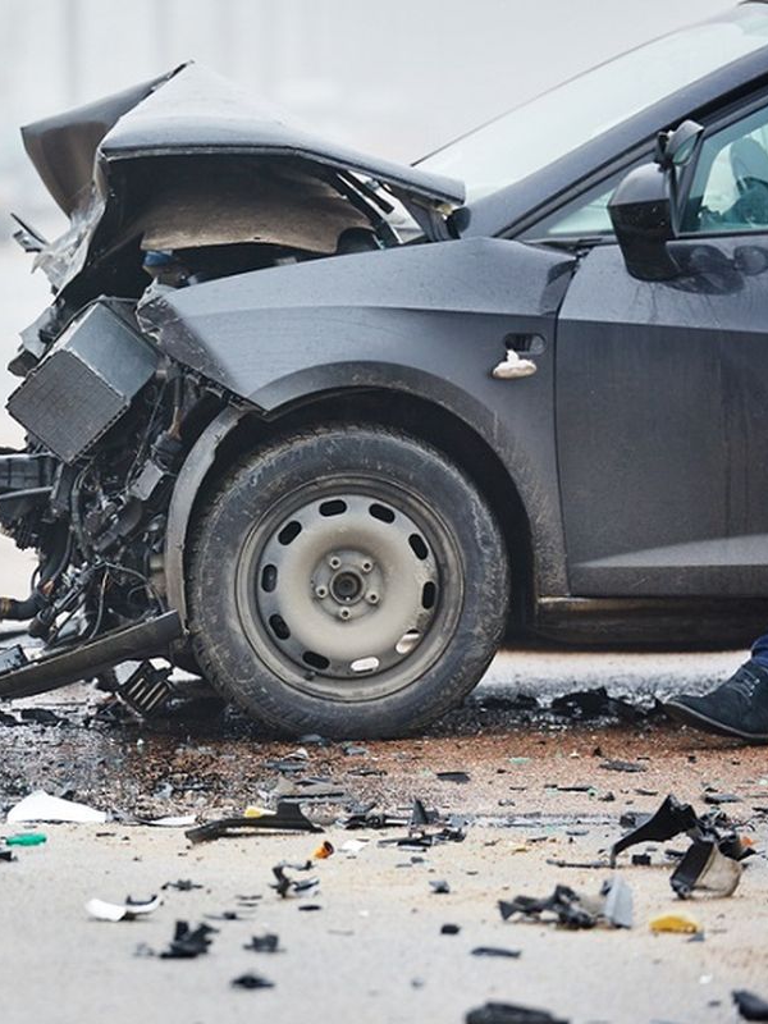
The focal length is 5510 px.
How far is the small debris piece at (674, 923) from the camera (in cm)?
1036.4
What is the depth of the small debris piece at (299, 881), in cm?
1087.5
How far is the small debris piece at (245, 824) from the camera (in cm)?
1198.0
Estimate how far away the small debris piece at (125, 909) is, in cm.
1053.4
